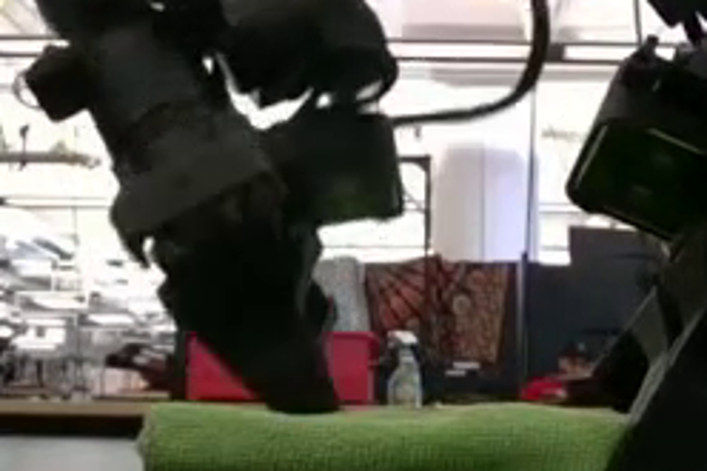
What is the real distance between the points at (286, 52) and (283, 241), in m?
0.114
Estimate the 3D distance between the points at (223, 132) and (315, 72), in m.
0.128
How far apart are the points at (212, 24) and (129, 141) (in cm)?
6.8
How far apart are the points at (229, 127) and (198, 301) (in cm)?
6.8
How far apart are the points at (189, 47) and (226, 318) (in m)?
0.138
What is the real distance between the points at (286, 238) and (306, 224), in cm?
0.9
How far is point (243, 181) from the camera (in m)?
0.300
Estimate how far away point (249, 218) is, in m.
0.334
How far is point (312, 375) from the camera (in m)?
0.339
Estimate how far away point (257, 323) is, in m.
0.343
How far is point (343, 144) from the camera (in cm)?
37.5
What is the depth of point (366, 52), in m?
0.427
